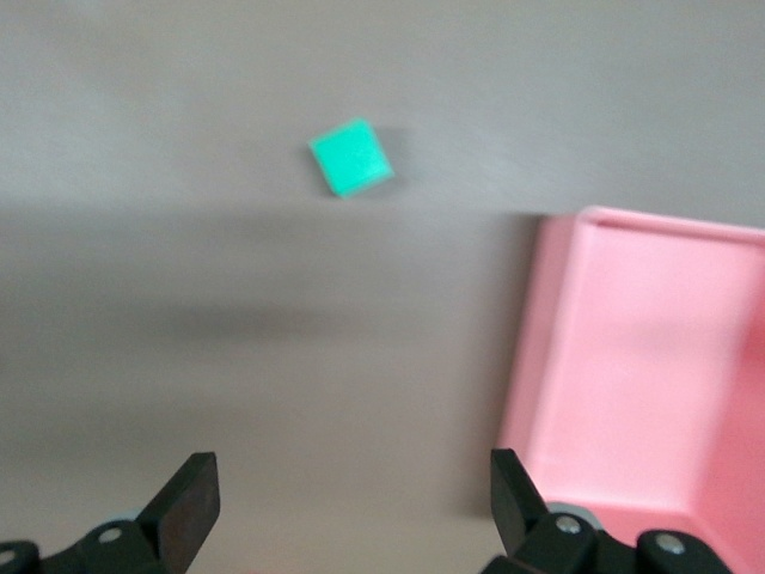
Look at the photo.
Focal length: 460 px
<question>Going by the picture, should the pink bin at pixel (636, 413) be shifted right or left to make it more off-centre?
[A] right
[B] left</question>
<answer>A</answer>
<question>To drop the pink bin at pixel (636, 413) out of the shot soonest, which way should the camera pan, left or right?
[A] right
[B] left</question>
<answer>B</answer>
